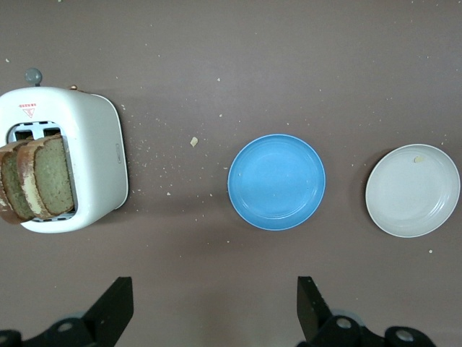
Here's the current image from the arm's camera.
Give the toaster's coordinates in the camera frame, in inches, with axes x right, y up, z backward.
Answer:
(-11.1, 3.6, -15.7)
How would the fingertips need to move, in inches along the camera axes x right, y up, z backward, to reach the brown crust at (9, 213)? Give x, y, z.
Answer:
(-10.8, 0.6, -7.4)
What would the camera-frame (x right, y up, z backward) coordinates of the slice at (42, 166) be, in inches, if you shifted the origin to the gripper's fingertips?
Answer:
(-9.3, 3.0, -7.6)
